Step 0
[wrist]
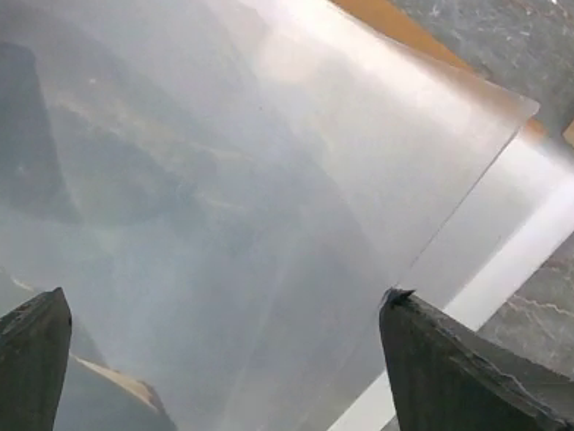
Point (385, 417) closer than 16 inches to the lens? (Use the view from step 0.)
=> yes
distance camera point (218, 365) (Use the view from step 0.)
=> I'd estimate 10.2 inches.
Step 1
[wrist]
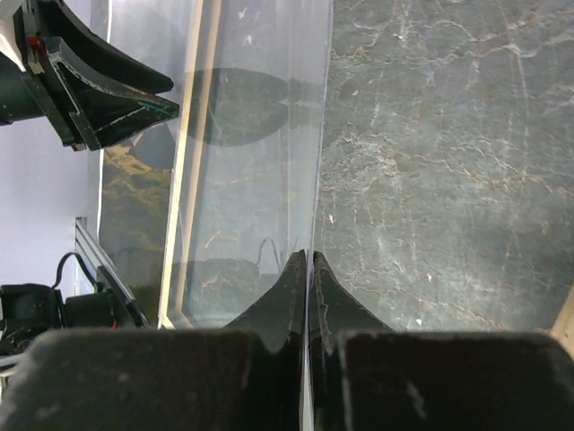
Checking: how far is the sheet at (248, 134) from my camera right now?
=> About 12.0 inches from the camera.
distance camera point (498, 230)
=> Roughly 6.3 inches.
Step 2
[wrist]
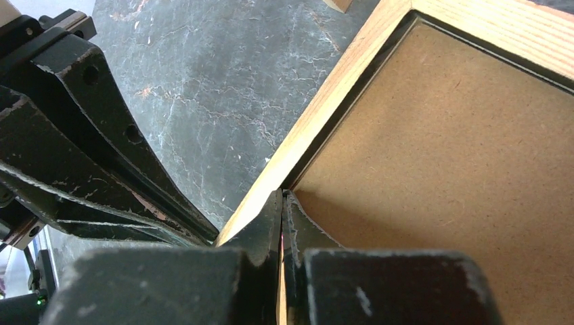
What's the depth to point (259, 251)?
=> 2.9 inches from the camera.
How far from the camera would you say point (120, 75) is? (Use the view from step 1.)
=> Point (120, 75) sits about 14.0 inches away.
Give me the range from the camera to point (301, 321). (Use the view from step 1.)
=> Around 3.3 inches.
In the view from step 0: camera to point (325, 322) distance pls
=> Roughly 10.6 inches.
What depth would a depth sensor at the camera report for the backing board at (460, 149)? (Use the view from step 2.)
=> About 4.3 inches.
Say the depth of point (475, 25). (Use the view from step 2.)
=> Roughly 4.1 inches.
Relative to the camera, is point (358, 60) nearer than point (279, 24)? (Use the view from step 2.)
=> yes
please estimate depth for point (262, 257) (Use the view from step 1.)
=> Its depth is about 11.8 inches.
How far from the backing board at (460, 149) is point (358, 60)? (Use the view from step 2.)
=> About 2.2 inches apart.
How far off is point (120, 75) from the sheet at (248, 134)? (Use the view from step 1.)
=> Around 5.7 inches.
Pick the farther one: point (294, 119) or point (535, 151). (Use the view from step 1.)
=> Point (294, 119).
